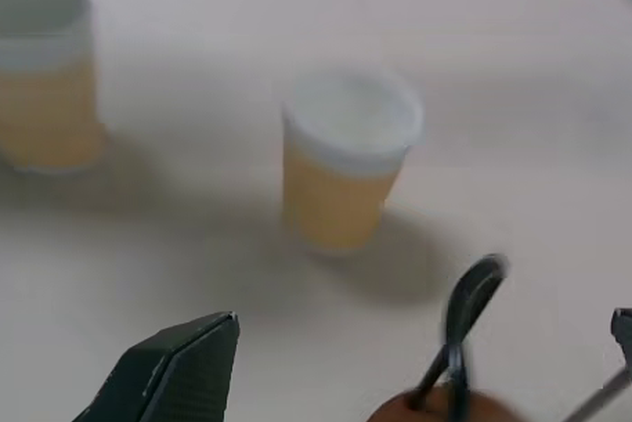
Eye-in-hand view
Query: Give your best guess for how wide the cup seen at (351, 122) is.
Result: approx. 0.06m
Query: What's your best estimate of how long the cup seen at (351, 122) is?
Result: approx. 0.10m
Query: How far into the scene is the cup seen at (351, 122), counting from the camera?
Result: approx. 0.27m
